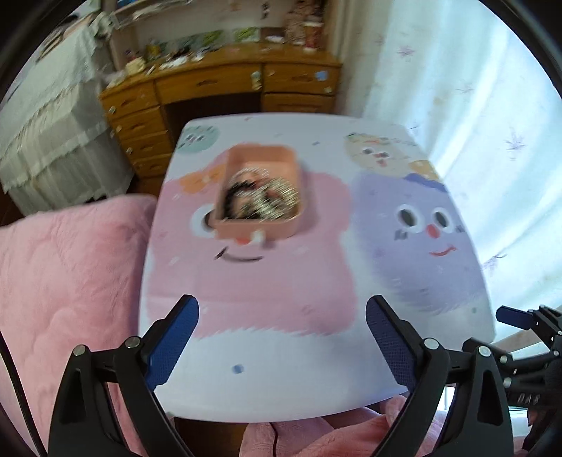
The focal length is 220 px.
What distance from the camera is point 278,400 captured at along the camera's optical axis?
8.88 inches

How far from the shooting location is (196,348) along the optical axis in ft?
0.832

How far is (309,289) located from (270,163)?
0.256 meters

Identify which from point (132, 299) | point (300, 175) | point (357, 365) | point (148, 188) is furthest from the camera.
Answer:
point (148, 188)

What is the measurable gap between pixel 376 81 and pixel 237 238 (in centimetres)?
63.5

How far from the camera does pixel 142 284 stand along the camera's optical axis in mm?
291

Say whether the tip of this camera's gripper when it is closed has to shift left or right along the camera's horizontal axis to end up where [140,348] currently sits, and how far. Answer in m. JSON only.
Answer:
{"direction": "left", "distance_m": 0.053}

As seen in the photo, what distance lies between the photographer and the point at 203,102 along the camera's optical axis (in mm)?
852

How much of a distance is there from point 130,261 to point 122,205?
17.9cm

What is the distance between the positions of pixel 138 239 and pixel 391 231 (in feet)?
2.092

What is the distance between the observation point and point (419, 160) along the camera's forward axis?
46.5 cm

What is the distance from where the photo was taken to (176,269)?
306mm

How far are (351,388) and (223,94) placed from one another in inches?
43.11

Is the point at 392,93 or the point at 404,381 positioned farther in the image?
the point at 392,93

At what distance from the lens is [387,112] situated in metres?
0.561

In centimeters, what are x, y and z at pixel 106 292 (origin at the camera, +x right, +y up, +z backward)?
(-44.9, -13.9, -41.4)

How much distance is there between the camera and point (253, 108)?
2.945ft

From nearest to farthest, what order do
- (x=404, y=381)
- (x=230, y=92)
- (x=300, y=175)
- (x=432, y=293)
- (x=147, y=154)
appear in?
(x=404, y=381)
(x=432, y=293)
(x=300, y=175)
(x=230, y=92)
(x=147, y=154)

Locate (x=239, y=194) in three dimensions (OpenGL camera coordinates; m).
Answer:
(-0.069, 0.076, -0.360)

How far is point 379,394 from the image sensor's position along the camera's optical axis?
0.224m

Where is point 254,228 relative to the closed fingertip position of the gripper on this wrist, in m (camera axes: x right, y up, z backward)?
(-0.036, 0.049, -0.177)

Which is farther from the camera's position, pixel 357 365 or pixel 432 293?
pixel 432 293

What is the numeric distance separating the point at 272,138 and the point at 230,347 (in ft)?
1.415

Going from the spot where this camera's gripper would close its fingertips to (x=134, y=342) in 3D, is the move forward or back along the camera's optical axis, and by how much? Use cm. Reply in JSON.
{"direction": "back", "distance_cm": 6.6}

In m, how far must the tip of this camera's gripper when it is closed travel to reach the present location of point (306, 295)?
0.176

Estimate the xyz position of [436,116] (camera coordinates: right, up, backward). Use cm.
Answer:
(40.3, 31.5, -38.1)
